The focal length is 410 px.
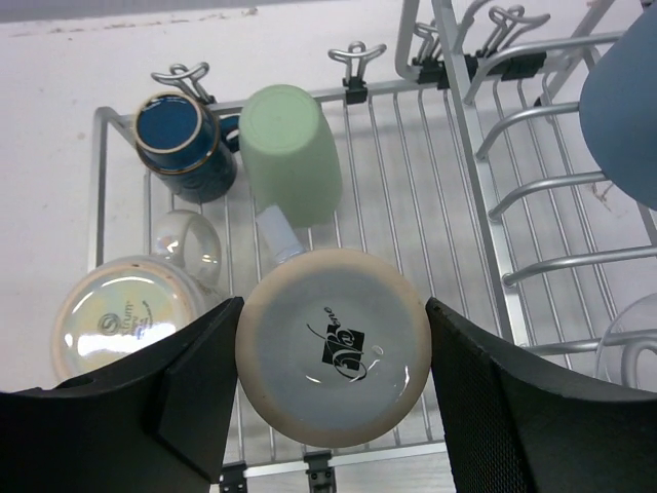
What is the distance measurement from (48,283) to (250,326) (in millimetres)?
361

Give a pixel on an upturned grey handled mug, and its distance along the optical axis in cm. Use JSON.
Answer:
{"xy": [334, 359], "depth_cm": 13.8}

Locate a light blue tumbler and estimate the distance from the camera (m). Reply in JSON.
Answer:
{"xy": [628, 103], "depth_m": 0.131}

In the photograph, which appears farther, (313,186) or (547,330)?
(547,330)

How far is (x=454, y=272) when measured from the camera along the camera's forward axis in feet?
1.251

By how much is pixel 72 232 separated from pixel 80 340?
241mm

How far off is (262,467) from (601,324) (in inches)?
12.46

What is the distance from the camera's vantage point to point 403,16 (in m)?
0.282

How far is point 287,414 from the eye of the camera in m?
0.129

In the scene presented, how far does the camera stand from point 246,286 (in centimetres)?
38.4

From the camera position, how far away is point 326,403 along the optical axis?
0.435ft

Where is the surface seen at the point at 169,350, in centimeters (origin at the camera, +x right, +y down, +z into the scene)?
(-3.9, 2.3, 9.4)

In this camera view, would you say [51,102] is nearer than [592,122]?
No

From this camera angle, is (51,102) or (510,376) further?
(51,102)

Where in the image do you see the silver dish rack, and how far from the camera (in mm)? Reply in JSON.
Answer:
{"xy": [99, 185], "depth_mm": 308}

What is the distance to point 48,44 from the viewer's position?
1.529 ft

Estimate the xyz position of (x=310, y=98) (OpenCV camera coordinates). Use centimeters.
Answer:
(-1.7, -10.0, 26.1)

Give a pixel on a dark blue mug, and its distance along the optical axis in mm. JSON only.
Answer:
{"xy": [183, 144], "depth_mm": 282}

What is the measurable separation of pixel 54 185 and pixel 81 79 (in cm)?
13.0

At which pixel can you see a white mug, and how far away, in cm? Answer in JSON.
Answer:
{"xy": [190, 241], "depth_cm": 25.9}

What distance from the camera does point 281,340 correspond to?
0.135 metres

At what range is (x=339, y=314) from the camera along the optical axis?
0.452 ft

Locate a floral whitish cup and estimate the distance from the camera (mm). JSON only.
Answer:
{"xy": [124, 321], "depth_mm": 215}
